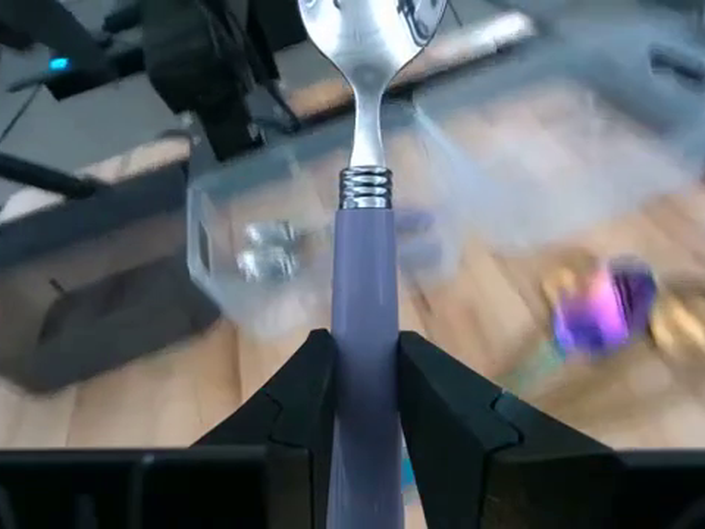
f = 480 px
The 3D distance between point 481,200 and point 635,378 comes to 18.8 centimeters.
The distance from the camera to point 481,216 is 39.8 centimeters.
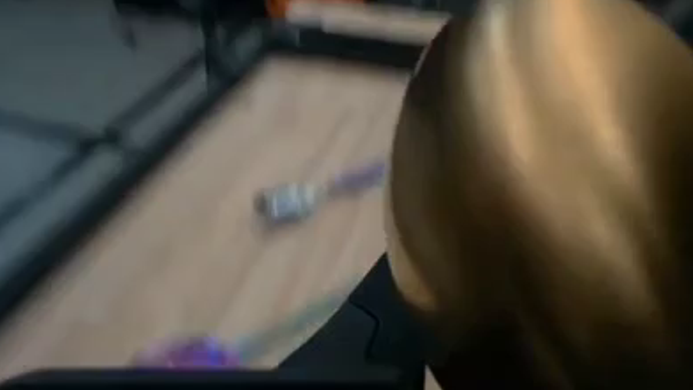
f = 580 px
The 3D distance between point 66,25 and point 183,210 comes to 281.3 centimeters.
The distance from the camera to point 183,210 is 49.4 centimeters.
